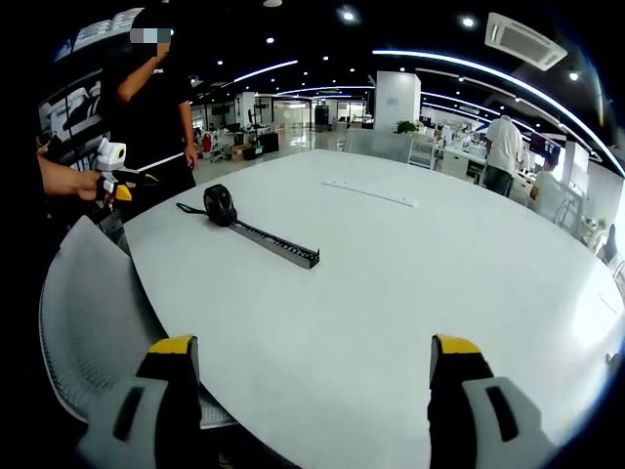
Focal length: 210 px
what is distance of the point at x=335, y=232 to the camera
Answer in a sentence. From the lens, the point at x=335, y=232 is about 0.416 m away.
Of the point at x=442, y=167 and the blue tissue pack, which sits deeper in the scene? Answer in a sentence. I can't spot any blue tissue pack.
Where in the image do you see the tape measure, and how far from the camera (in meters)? x=220, y=204, 0.415 m
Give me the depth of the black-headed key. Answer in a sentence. I can't spot any black-headed key.
